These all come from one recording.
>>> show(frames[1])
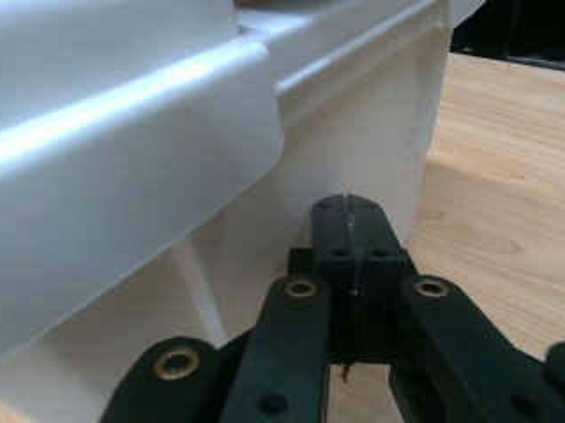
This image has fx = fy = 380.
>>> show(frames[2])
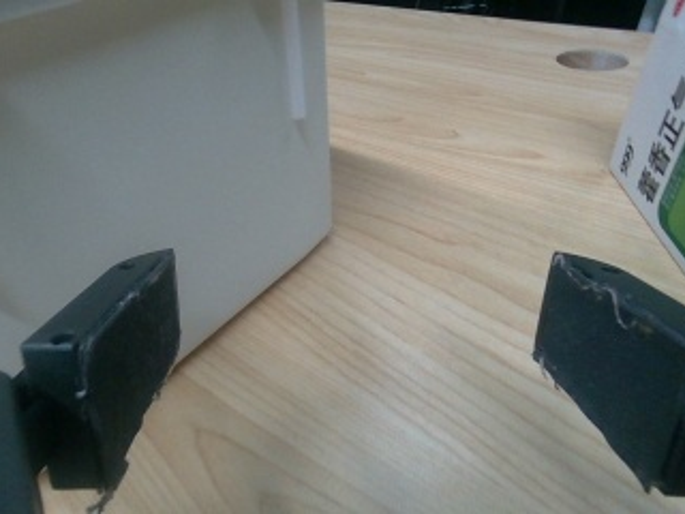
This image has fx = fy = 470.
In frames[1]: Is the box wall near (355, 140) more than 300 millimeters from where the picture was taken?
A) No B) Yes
A
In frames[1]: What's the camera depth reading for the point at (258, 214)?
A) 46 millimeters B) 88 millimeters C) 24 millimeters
B
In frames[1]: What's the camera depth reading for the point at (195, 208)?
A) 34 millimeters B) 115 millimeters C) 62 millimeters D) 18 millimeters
C
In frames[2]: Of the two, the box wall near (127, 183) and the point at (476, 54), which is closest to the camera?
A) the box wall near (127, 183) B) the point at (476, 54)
A
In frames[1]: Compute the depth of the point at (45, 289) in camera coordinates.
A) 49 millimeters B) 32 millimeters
A
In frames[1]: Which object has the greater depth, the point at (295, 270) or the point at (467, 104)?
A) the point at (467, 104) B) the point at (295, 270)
A
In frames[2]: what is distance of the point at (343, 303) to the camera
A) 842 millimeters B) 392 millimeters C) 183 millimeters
C
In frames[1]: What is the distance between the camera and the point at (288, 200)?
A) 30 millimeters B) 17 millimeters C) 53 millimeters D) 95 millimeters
D
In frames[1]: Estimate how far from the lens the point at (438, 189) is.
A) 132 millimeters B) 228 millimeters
B
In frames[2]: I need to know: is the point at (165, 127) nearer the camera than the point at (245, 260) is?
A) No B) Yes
B
